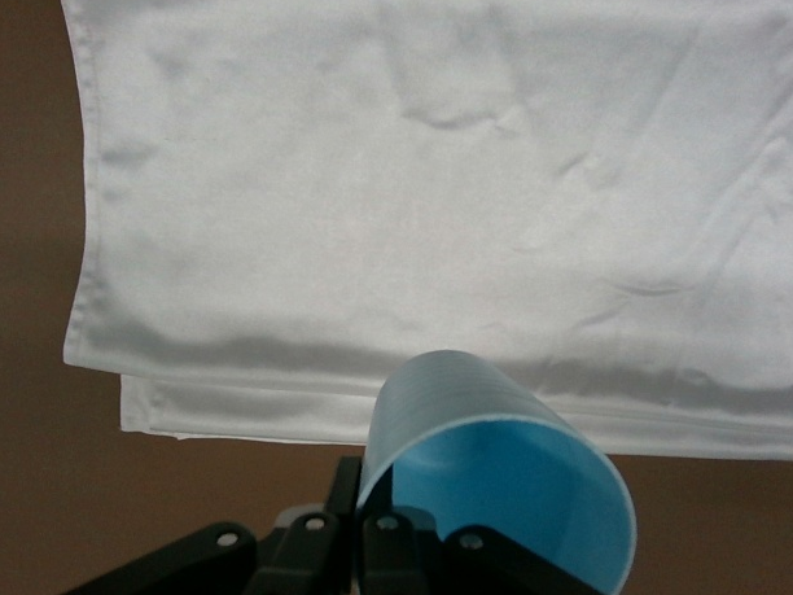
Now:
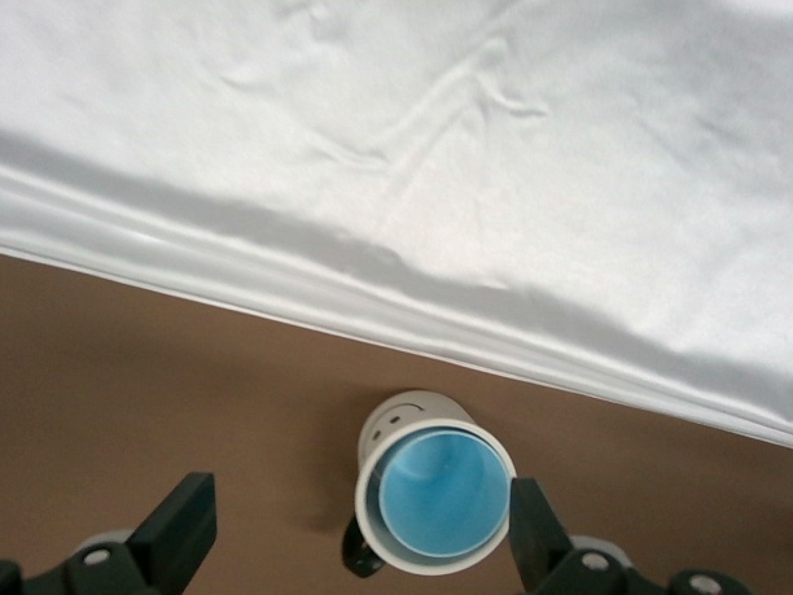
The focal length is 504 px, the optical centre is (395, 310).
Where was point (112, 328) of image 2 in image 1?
hidden
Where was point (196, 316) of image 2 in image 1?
hidden
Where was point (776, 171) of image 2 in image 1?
out of view
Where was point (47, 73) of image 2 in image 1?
[360, 283]
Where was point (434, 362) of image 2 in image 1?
[755, 464]
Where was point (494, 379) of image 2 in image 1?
out of view
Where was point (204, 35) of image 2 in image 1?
[488, 213]
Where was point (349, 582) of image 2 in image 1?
out of view
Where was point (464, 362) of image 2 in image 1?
[788, 460]
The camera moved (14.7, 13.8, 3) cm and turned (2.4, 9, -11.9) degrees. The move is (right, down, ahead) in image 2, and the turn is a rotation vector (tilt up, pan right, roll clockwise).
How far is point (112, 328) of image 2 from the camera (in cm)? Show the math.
Same point in image 1: hidden, so can't triangulate
Depth by eye ≈ 34.2 cm
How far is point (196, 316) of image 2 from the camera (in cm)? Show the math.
Same point in image 1: hidden, so can't triangulate
Depth by eye ≈ 34.7 cm
